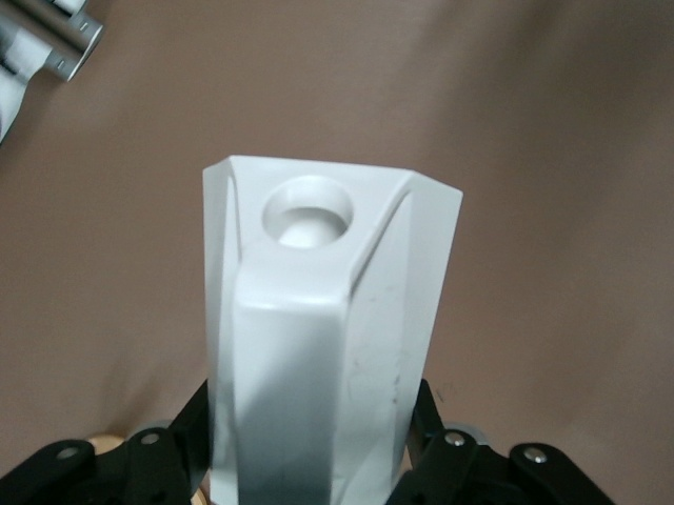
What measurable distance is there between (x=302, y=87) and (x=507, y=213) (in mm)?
317

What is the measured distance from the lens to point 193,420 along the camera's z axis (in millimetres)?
124

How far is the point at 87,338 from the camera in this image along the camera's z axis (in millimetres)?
554

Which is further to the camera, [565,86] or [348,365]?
[565,86]

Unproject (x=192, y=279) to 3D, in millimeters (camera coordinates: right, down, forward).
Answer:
(-200, 30, 550)

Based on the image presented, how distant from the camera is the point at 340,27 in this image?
531 millimetres

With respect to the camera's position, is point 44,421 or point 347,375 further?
point 44,421

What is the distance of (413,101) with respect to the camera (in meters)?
0.535

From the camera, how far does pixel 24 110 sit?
1.769 feet

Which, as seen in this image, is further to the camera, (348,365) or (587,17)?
(587,17)

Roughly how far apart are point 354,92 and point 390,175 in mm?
451

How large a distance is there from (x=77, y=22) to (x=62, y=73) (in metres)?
0.068

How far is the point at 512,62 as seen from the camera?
0.531 meters

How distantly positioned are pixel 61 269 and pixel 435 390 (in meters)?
0.535

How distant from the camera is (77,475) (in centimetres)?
9.8

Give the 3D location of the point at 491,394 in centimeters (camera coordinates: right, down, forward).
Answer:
(20.6, 18.8, 55.6)

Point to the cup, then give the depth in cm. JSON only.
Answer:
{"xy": [325, 315], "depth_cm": 9.9}

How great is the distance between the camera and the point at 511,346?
0.551 metres
